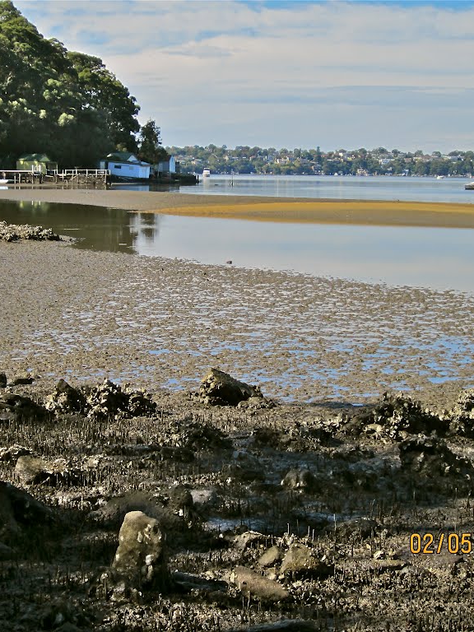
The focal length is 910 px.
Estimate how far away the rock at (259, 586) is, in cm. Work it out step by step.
Edge pixels: (231, 573), (287, 599)
Actual size ≈ 29.5 cm
Apparent size = √((287 - 231)² + (599 - 573)²) = 62 px
Distance from the camera = focal length × actual size / apparent size = 910 × 29.5 / 62 = 433.0 cm
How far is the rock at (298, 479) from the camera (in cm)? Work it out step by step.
Edge pixels: (282, 479), (314, 479)
Actual size ≈ 21.9 cm
Apparent size = 314 - 282 = 32 px
Distance from the camera = focal length × actual size / apparent size = 910 × 21.9 / 32 = 622.8 cm
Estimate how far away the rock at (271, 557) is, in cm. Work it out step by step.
Edge pixels: (257, 566), (281, 549)
Actual size ≈ 15.1 cm
Apparent size = √((281 - 257)² + (566 - 549)²) = 29 px
Distance from the camera = focal length × actual size / apparent size = 910 × 15.1 / 29 = 473.8 cm
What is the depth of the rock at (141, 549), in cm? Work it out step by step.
Edge pixels: (138, 510), (138, 589)
Actual size ≈ 38.6 cm
Apparent size = 589 - 510 = 79 px
Distance from the camera = focal length × actual size / apparent size = 910 × 38.6 / 79 = 444.6 cm
